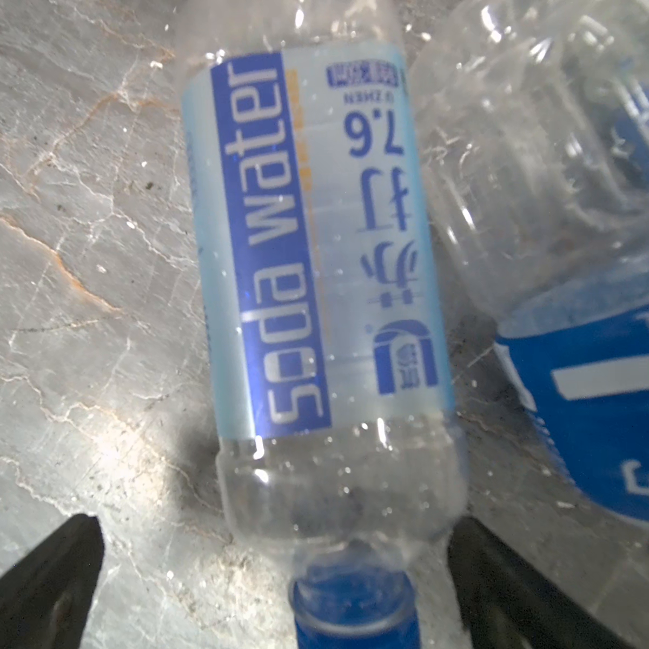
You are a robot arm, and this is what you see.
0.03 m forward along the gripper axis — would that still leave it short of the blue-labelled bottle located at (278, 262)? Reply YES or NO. NO.
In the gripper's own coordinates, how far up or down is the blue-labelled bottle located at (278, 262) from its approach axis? Up: 0.064 m.
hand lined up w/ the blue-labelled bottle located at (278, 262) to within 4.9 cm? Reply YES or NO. NO.
